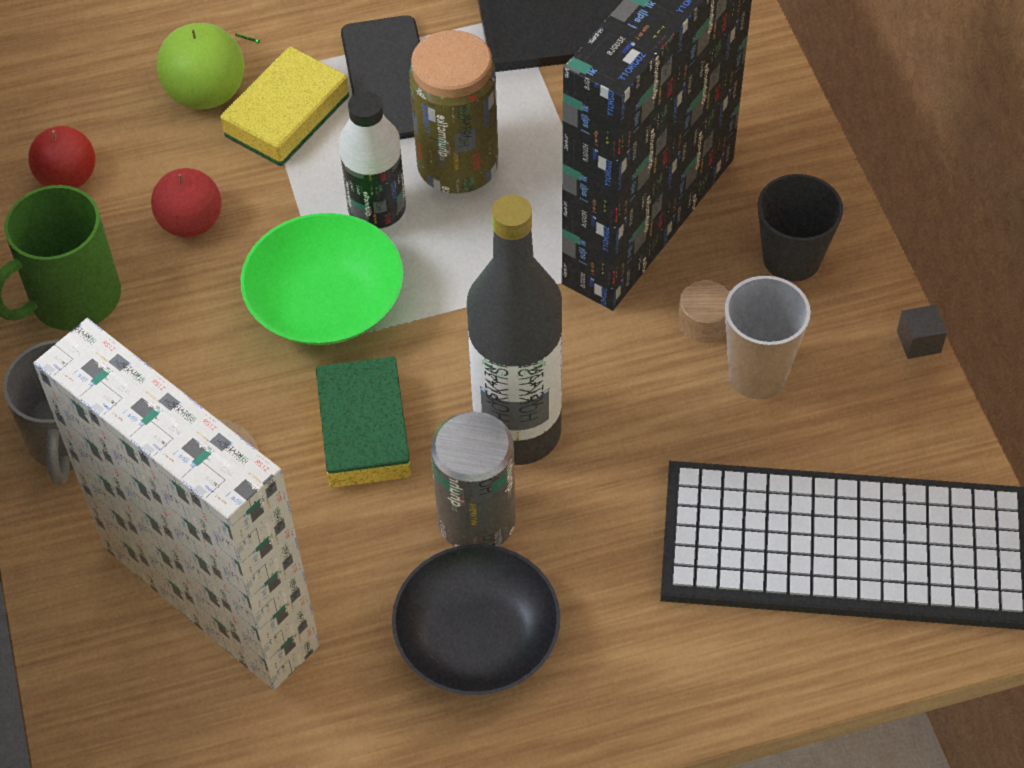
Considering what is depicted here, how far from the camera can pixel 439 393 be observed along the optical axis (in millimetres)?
1758

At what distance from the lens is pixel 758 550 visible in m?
1.648

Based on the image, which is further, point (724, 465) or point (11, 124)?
point (11, 124)

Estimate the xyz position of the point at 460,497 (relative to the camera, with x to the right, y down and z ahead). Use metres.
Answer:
(-0.041, 0.091, 1.592)

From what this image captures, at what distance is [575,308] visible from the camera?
1.807 meters

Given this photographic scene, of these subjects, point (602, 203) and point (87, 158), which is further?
point (87, 158)

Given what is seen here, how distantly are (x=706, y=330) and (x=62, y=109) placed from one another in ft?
2.220

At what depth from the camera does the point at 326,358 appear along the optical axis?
70.13 inches

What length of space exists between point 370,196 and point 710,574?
0.468 meters

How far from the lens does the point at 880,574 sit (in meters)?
1.635

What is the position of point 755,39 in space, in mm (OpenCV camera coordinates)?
(243, -343, 1988)

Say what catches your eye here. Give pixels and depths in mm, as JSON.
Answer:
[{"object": "block", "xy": [921, 331], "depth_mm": 1748}, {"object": "bowl", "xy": [321, 278], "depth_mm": 1825}]

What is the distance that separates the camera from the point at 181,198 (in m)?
1.815

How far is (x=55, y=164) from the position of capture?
1.850m

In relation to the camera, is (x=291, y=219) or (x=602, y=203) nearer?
(x=602, y=203)

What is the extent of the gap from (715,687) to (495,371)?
1.011 feet

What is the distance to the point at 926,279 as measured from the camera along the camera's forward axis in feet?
7.035

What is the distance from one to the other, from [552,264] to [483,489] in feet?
1.063
